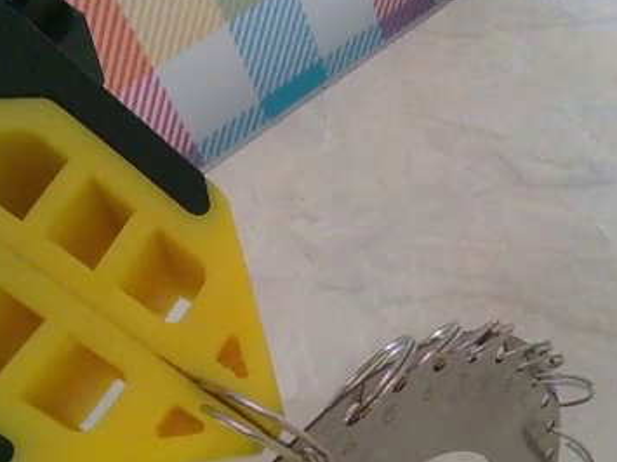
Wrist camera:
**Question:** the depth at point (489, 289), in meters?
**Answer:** Its depth is about 0.398 m.

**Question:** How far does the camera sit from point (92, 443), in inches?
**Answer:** Somewhere near 3.5 in.

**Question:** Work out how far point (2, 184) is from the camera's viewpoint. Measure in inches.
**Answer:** Close to 3.7 in.

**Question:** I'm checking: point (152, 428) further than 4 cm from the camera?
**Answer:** yes

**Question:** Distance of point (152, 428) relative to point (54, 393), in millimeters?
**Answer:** Best guess: 14 mm.

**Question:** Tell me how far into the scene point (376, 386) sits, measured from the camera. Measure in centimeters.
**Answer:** Close to 11.8 cm.

